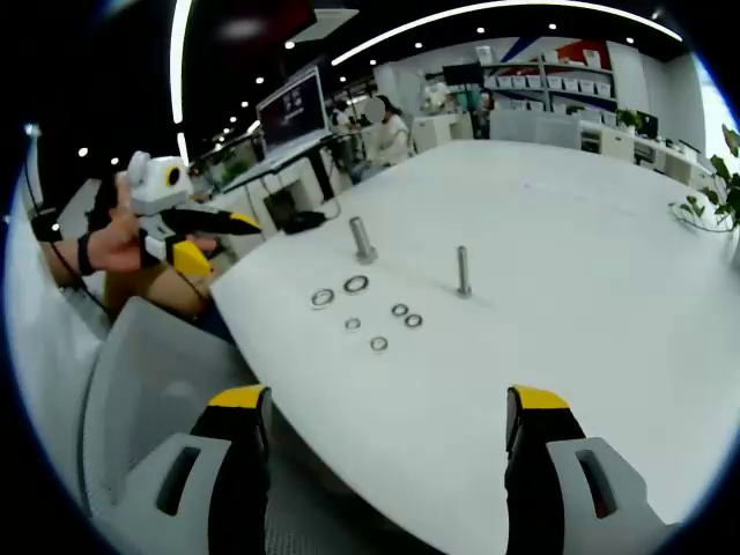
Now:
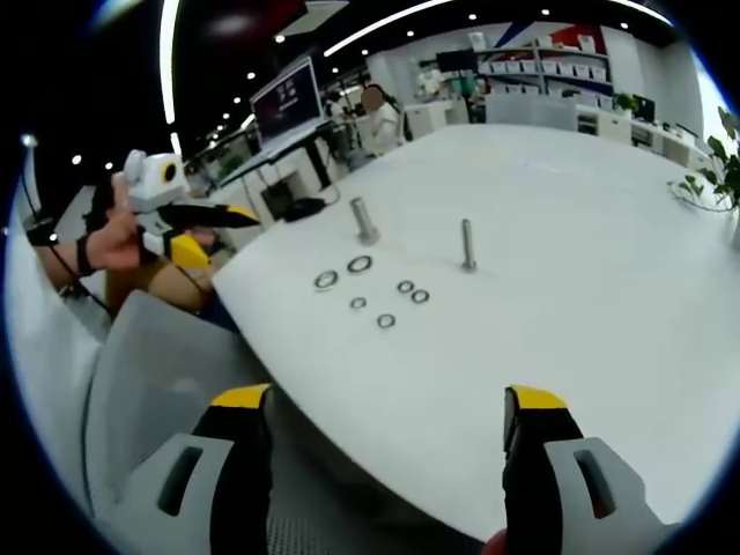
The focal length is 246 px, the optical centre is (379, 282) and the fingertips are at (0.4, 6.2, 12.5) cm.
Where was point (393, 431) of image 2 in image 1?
[383, 450]
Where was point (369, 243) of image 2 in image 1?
[366, 262]
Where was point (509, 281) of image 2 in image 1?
[503, 307]
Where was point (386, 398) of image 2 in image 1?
[377, 419]
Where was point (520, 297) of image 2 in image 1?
[513, 324]
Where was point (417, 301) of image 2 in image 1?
[410, 325]
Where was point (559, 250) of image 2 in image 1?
[554, 275]
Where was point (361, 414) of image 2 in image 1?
[352, 433]
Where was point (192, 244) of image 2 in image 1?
[194, 250]
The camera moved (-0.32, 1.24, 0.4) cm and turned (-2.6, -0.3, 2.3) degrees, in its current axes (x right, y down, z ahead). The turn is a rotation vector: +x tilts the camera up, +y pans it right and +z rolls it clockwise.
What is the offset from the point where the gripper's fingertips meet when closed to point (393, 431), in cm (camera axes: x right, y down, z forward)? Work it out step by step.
Match in image 1: (383, 450)
Lens distortion: too large to triangulate
Estimated depth ≈ 15.8 cm
Right of the camera ≈ 1.1 cm
Down from the camera ≈ 11.1 cm
From the fingertips = (right, down, depth) − fingertips = (1.1, 11.1, 15.8) − (0.4, 6.2, 12.5) = (0.7, 4.9, 3.3) cm
Between the fingers? no
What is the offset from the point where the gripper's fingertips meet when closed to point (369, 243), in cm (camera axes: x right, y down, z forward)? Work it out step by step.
Match in image 1: (366, 262)
Lens distortion: small
Without the rotation = (366, 262) rotated by (2.6, 0.3, -2.3) degrees = (366, 251)
Parallax in y = 251 − 243 = 8 px, too small to triangulate
Estimated depth ≈ 35.5 cm
Right of the camera = (x − centre x) × depth ÷ focal length = (369 − 379) × 35.5 ÷ 246 = -1.4 cm
Down from the camera = (y − centre y) × depth ÷ focal length = (243 − 282) × 35.5 ÷ 246 = -5.6 cm
From the fingertips = (right, down, depth) − fingertips = (-1.4, -5.6, 35.5) − (0.4, 6.2, 12.5) = (-1.8, -11.8, 23.0) cm
Between the fingers? no
